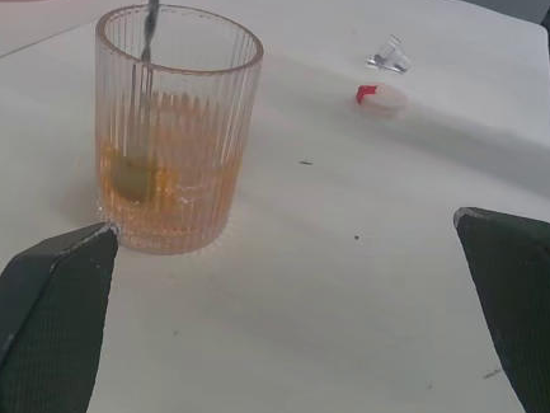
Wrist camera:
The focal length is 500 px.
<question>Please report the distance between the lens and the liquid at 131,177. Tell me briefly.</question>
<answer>Close to 8.4 inches.</answer>
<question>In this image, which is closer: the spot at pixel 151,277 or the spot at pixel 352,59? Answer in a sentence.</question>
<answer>The spot at pixel 151,277 is nearer the lens.</answer>
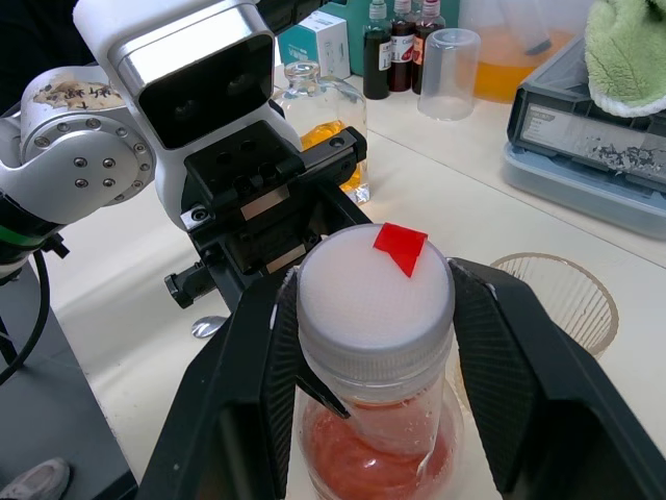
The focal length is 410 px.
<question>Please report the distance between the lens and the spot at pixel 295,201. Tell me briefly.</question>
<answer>Close to 6.0 inches.</answer>
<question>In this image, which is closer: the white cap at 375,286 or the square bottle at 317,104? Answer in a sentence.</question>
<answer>The white cap is nearer the lens.</answer>
